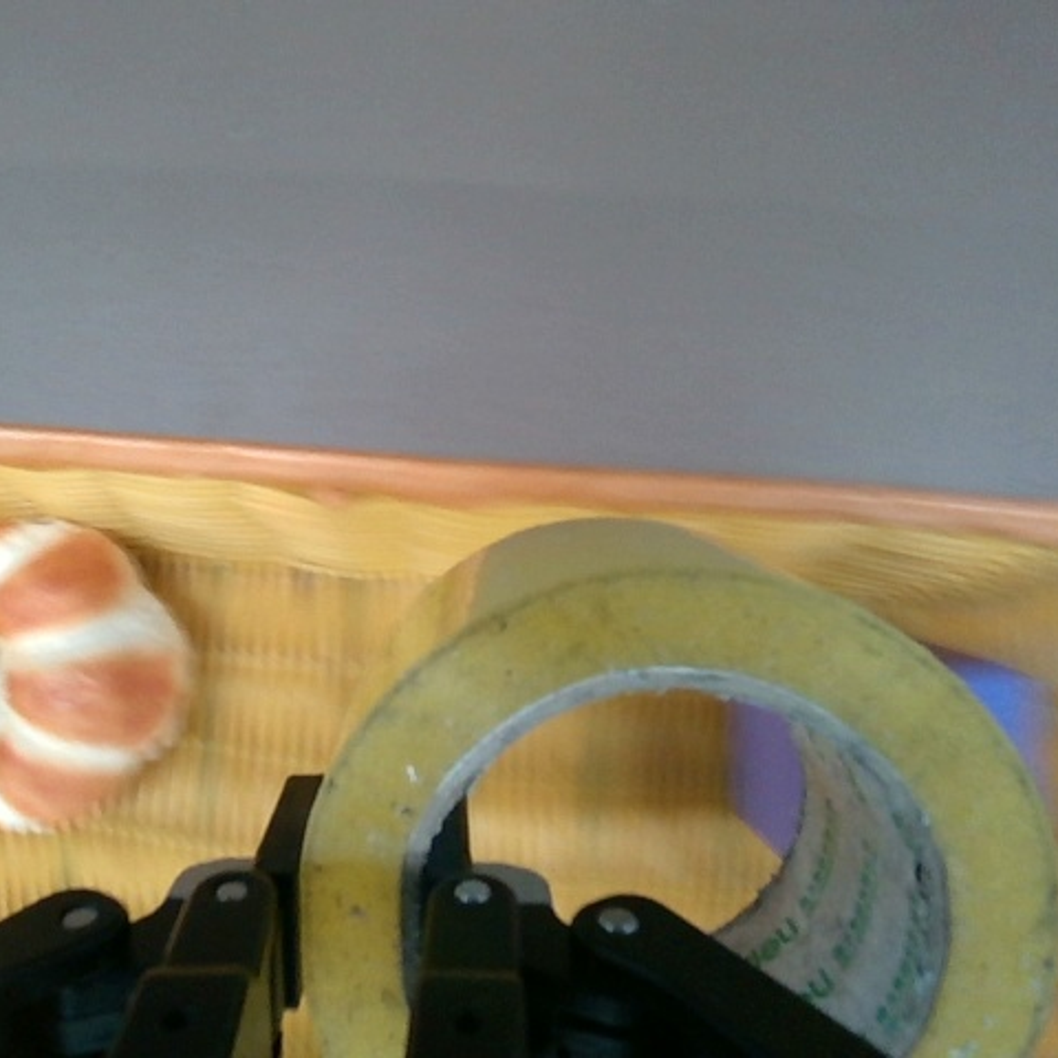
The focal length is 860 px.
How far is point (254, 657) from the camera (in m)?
0.297
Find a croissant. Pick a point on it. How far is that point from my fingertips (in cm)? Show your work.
Where the fingertips would meet: at (372, 861), depth ≈ 16.4 cm
Croissant: at (93, 660), depth ≈ 24.9 cm
Ahead = object depth - fingertip depth = 24.9 - 16.4 = 8.5 cm
Right of the fingertips ≈ -8.7 cm
Down from the fingertips ≈ -2.7 cm
Straight-line distance = √(ahead² + right² + down²) = √(8.5² + (-8.7)² + (-2.7)²) = 12.5 cm
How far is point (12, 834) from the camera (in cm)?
29.6
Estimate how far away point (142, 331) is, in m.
0.295
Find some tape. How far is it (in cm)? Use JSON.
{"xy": [907, 915], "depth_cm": 13.2}
